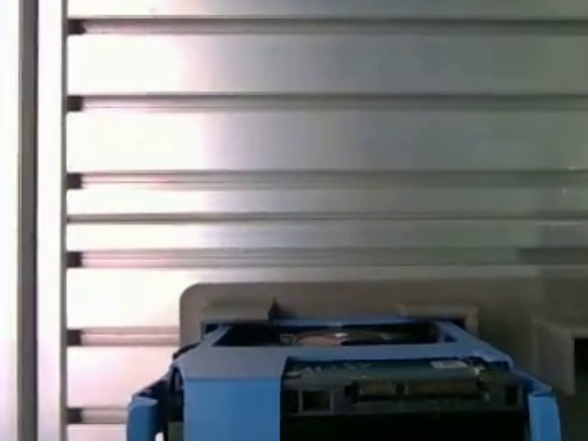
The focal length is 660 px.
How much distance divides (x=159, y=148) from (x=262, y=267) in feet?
0.261

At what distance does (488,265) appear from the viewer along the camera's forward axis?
0.331m

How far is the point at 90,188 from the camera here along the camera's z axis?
34.2cm

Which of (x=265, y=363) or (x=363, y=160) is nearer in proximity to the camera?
(x=265, y=363)

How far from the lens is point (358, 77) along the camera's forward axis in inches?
13.17

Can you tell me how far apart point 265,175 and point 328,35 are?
7.9cm

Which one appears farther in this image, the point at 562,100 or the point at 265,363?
the point at 562,100

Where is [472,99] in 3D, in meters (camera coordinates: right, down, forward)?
(0.092, -0.063, 0.333)

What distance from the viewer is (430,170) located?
1.093 feet

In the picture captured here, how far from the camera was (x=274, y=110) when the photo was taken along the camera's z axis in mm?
336

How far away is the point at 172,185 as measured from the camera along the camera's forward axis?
0.339 metres

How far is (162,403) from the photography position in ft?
0.602

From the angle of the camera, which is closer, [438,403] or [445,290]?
[438,403]

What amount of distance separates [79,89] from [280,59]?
0.340 ft

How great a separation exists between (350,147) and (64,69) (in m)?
0.152

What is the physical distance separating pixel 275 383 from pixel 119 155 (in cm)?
19.8

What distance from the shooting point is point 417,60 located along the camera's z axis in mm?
333

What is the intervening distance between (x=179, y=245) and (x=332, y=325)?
3.62 inches

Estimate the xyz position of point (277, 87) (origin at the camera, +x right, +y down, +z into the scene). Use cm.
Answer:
(-0.8, -6.8, 33.6)

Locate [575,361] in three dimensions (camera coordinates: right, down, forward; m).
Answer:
(0.138, 0.069, 0.313)

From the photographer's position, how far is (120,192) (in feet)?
1.115
